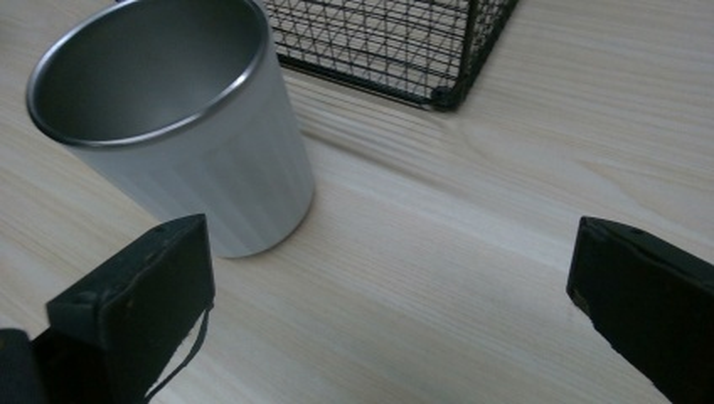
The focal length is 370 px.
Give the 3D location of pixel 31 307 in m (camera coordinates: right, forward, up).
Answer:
(-0.175, 0.195, -0.057)

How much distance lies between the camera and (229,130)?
0.412 feet

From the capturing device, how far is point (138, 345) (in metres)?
0.061

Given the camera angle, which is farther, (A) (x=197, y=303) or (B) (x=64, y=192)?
(B) (x=64, y=192)

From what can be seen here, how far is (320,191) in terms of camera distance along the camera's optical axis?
213 mm

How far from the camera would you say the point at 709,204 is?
0.183 m

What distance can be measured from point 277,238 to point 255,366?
0.200 feet

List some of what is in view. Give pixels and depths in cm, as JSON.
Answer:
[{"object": "cup", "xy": [181, 127], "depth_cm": 11.4}]

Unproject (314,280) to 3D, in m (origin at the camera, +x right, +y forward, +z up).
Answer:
(-0.021, 0.185, -0.040)

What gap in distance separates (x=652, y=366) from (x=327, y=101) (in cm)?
22.1

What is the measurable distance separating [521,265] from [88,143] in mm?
183

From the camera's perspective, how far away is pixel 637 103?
0.221 m

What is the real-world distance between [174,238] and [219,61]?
0.127 meters

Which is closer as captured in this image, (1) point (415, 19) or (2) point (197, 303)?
(2) point (197, 303)

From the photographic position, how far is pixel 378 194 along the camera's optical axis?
20.7 centimetres

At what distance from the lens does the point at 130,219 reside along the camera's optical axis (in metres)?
0.218

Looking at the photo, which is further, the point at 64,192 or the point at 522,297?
the point at 64,192

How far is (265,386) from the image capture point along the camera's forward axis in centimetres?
16.2
